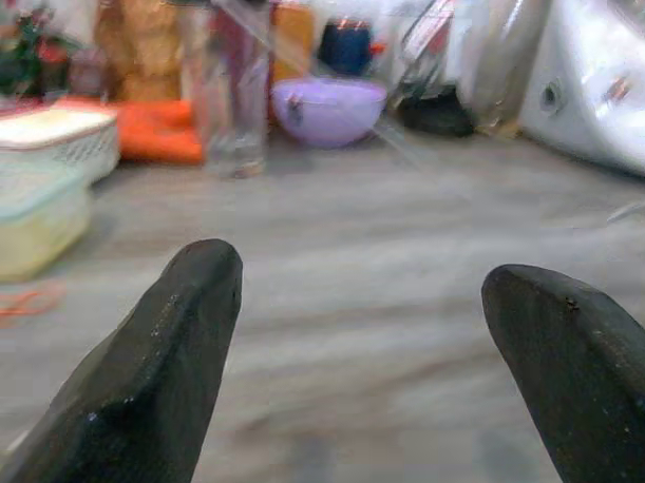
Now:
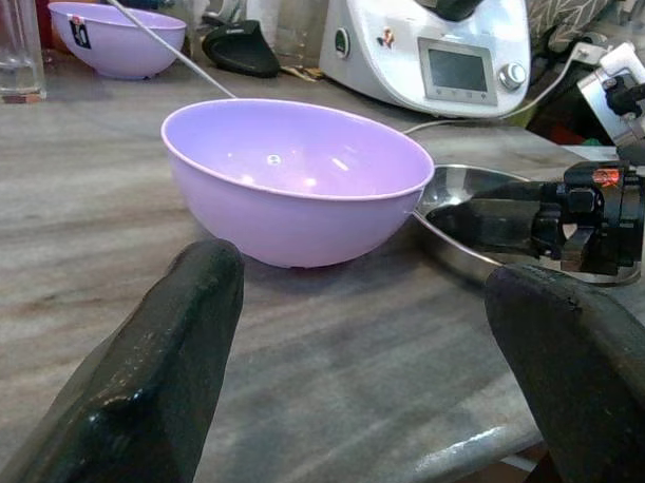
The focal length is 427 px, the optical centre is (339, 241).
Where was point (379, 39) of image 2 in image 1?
[604, 94]
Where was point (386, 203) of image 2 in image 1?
out of view
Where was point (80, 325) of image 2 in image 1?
[289, 466]
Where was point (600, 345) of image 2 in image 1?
on the gripper
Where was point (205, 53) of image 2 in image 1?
[399, 116]
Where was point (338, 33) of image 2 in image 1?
[546, 88]
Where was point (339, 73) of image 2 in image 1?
[544, 131]
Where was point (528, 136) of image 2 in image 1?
out of view
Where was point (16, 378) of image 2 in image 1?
out of view
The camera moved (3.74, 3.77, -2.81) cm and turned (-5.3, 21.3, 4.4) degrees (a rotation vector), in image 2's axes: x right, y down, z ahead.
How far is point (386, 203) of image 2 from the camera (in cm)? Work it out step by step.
Same point in image 1: out of view, so can't triangulate
Depth ≈ 18.3 cm
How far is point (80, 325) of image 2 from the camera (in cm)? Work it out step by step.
Same point in image 1: (289, 466)
Lens distortion: small
Without the rotation = (289, 466) rotated by (5.3, -21.3, -4.4) degrees = (137, 449)
Disparity in y = 449 - 325 = 124 px
Pixels from centre = 449 - 241 = 208 px
Depth = (focal length × move down - pixels from centre × move ahead) / disparity = (427 × 3.77 - 208 × (-2.81)) / 124 = (1609.79 - (-584.48)) / 124 = 2194.27 / 124 = 17.7 cm
